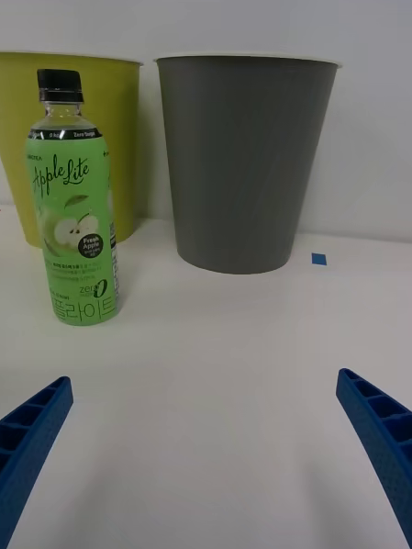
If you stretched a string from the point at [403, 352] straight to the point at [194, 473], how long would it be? about 8.5 inches
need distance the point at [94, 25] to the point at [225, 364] about 19.8 inches
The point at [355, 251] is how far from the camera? about 20.6 inches
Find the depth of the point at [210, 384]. about 10.7 inches
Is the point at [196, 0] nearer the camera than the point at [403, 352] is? no
